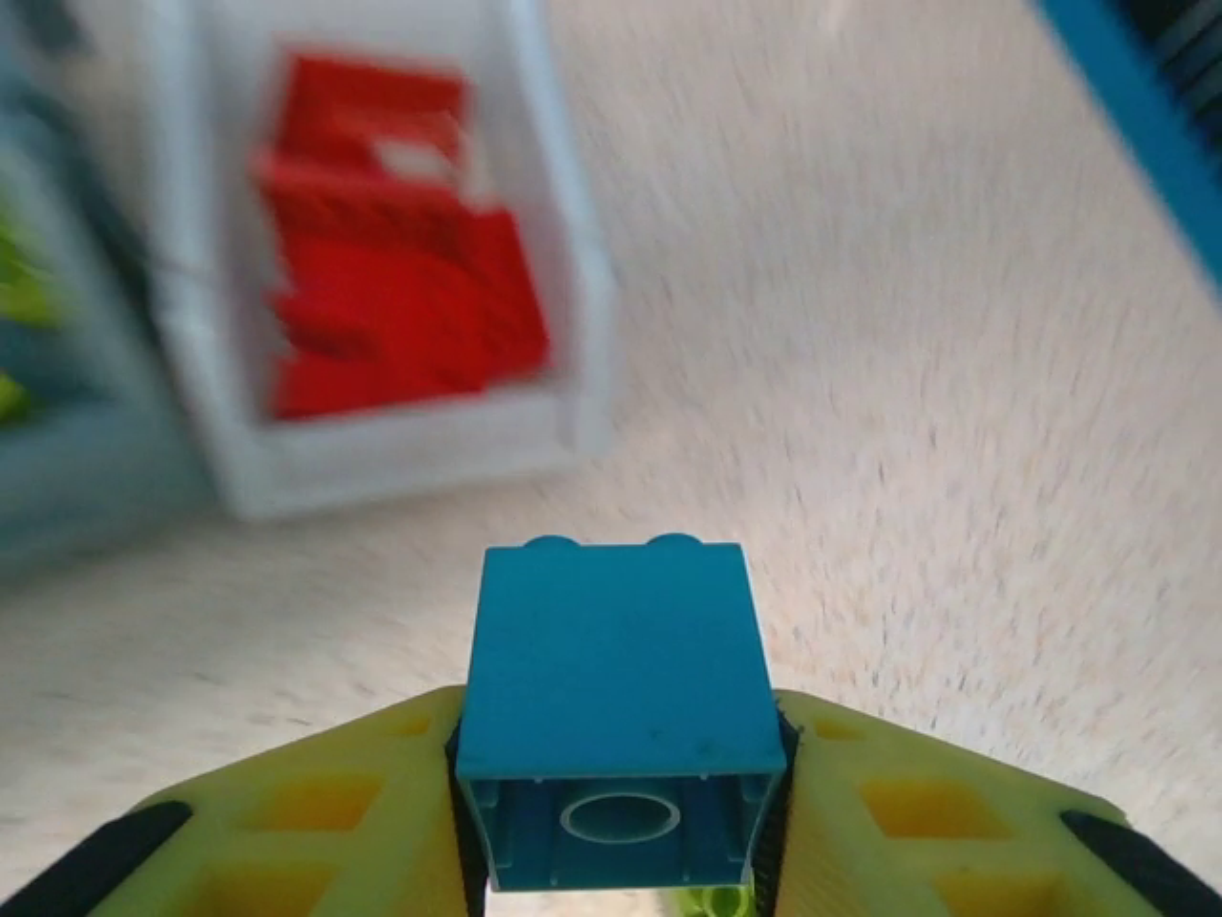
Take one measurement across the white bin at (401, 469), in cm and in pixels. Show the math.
Physical span ~ 12.4 cm
Edge pixels: (154, 268), (587, 196)
Span in the image = sqrt((587 - 154)**2 + (268 - 196)**2) = 439 px
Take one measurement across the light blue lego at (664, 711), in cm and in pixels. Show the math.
Physical span ~ 3.2 cm
Edge pixels: (463, 715), (777, 710)
Span in the image = sqrt((777 - 463)**2 + (715 - 710)**2) = 314 px
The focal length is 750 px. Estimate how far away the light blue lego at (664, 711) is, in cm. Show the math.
Distance from the camera = focal length * physical span / span in the image = 750 * 3.2 / 314 = 7.6 cm
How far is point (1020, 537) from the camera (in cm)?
31.3
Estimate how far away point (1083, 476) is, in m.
0.33
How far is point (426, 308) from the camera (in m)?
0.26
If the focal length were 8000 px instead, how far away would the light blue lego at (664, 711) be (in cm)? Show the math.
Distance from the camera = focal length * physical span / span in the image = 8000 * 3.2 / 314 = 81.5 cm
